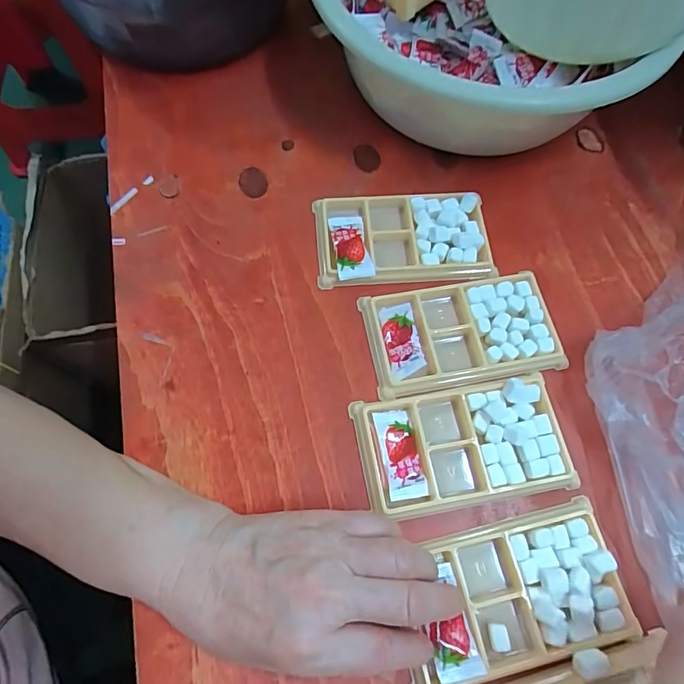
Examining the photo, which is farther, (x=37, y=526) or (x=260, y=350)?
(x=260, y=350)

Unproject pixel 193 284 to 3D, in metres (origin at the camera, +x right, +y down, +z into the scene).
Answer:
(-0.114, -0.044, 0.350)

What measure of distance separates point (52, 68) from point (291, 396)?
4.468 feet

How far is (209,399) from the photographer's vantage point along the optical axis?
1.033 feet

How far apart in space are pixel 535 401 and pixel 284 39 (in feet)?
1.319

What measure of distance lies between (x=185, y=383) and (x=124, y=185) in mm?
185

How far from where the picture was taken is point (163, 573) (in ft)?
0.784

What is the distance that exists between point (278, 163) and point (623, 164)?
1.005ft

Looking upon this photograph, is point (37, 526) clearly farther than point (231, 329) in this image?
No

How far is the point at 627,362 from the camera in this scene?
0.944ft

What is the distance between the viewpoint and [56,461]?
0.866 ft

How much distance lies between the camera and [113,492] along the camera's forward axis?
0.828 feet

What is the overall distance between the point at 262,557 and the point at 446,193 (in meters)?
0.295

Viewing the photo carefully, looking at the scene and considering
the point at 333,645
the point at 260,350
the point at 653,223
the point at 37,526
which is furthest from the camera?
the point at 653,223

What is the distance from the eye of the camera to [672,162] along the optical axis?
412mm

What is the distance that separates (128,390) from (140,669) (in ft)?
0.549

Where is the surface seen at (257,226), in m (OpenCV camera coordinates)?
(-0.068, -0.093, 0.370)

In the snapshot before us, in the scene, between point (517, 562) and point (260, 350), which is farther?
point (260, 350)

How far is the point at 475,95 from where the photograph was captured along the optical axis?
12.10 inches

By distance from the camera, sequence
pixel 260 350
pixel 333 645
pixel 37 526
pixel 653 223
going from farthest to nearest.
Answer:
pixel 653 223 → pixel 260 350 → pixel 37 526 → pixel 333 645

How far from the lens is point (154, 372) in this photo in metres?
0.322

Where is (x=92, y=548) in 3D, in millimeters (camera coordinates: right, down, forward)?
(-135, 112, 248)

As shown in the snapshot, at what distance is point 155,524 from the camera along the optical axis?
247 mm
